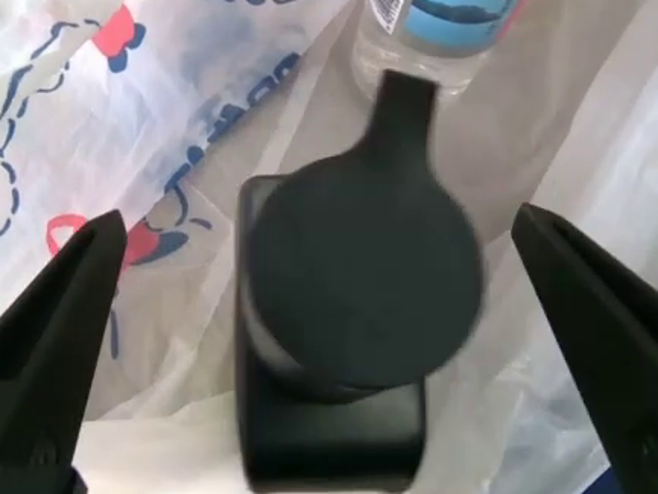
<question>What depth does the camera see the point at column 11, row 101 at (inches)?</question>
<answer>4.7 inches.</answer>
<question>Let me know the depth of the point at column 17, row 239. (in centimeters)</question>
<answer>13.2 centimeters.</answer>
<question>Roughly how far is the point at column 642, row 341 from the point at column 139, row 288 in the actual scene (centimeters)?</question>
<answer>17.7 centimeters.</answer>
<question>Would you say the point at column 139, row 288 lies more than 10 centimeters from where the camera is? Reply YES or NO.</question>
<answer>YES.</answer>
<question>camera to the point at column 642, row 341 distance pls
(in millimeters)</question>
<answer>83 millimeters.</answer>
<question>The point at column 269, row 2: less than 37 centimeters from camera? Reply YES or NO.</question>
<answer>YES.</answer>
